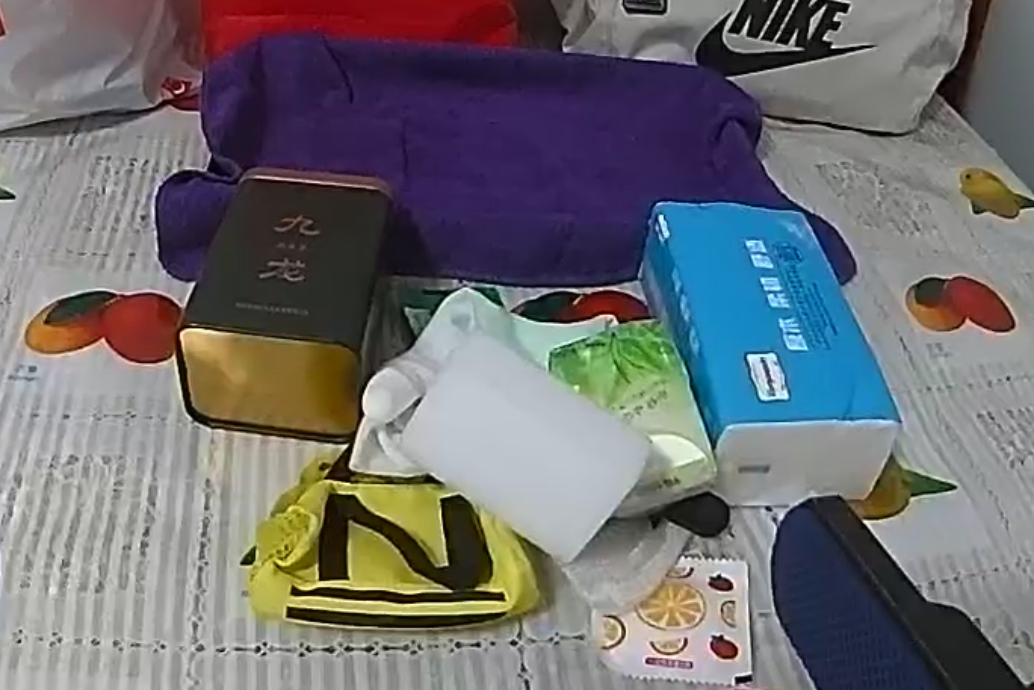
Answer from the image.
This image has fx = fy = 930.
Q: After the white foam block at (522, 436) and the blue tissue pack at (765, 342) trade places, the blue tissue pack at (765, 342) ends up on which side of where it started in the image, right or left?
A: left
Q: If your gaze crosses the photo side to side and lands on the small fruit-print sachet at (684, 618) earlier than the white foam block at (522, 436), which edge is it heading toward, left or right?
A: left
